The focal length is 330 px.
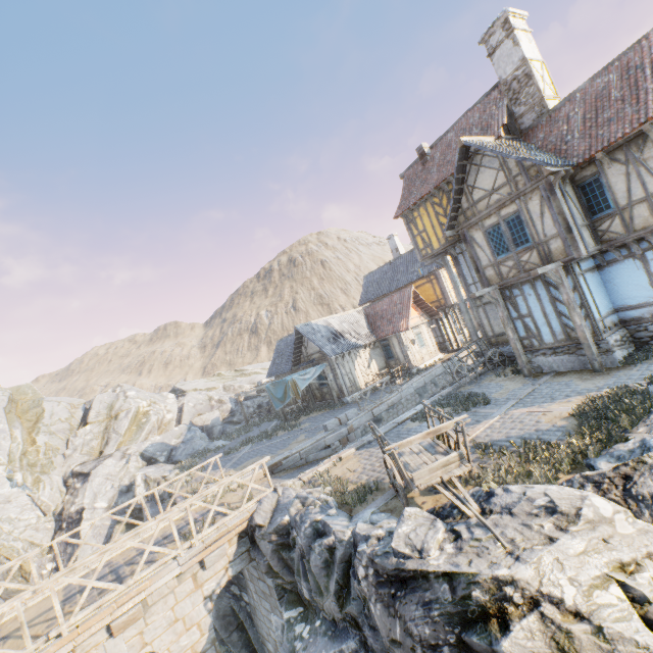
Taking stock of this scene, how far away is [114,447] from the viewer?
24281 mm

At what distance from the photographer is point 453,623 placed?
4832 mm

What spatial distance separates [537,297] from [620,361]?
3.42 meters

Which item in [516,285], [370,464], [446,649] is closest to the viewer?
[446,649]

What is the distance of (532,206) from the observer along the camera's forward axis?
12031 mm

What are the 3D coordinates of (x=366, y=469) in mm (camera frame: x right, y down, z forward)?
(1281, 4555, 10375)

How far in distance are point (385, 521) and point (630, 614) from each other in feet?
12.7

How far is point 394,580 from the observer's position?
5.63 m

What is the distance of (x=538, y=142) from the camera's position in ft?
44.0

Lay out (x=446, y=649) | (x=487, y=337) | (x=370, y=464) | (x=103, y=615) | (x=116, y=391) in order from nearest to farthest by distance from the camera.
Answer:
(x=446, y=649), (x=103, y=615), (x=370, y=464), (x=487, y=337), (x=116, y=391)

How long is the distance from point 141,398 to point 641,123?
3482 centimetres

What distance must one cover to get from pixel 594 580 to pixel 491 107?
17840 millimetres

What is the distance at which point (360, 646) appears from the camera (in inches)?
254

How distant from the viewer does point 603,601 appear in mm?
4242

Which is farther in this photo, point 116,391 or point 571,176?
point 116,391

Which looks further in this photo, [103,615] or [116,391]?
[116,391]

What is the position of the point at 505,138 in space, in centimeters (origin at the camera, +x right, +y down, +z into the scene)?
(781, -821, 1423)

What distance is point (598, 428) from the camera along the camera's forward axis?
25.6 ft

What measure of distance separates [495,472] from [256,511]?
6880mm

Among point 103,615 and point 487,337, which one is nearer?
point 103,615

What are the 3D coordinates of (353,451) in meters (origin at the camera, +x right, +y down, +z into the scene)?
(1.03, 4.75, 12.40)

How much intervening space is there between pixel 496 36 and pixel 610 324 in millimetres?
13171

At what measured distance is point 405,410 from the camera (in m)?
19.7
